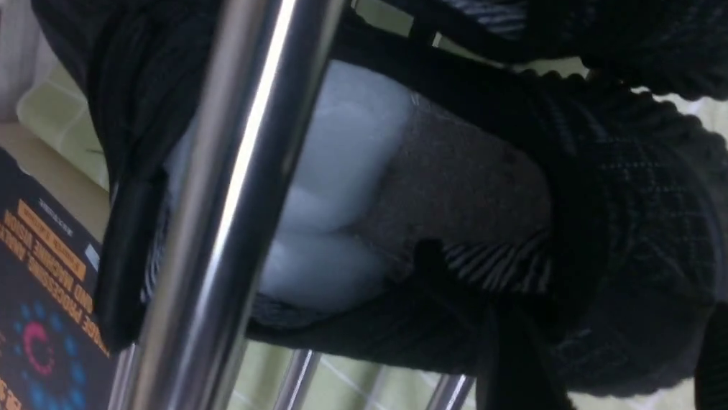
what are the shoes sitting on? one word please rack
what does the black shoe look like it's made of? it looks like it's made of knitted or woven fabric.
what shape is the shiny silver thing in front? it's a long, straight, rounded tube.
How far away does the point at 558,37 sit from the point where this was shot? 124 mm
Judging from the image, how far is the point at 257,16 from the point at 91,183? 451 mm
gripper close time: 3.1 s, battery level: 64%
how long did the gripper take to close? the gripper took 3.1 s to close.
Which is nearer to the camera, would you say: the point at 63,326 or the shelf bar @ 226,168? the shelf bar @ 226,168
